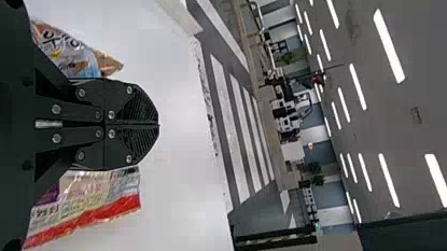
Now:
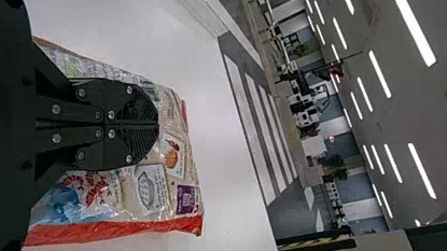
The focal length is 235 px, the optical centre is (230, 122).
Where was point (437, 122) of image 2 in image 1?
[404, 135]
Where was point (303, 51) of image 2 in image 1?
[290, 58]
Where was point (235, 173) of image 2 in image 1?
[193, 150]
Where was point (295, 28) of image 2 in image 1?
[285, 36]
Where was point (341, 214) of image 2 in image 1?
[315, 220]
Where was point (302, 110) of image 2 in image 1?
[284, 115]
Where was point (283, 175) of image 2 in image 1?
[260, 176]
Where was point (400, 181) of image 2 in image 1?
[370, 190]
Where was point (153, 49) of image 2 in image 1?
[129, 38]
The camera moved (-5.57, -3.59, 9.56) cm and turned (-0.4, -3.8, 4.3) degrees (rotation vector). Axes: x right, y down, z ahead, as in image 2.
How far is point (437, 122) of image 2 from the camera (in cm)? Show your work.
Same point in image 1: (404, 135)
Lens distortion: small
Without the rotation = (404, 135) rotated by (0.4, 3.8, -4.3) degrees = (430, 120)
Disparity in x = 430 − 437 = -7 px, too small to triangulate
Depth ≈ 383.7 cm
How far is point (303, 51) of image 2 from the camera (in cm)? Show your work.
Same point in image 1: (290, 58)
Lens distortion: small
Without the rotation = (290, 58) rotated by (0.4, 3.8, -4.3) degrees = (302, 50)
Disparity in x = 302 − 303 = -1 px, too small to triangulate
Depth ≈ 1466.9 cm
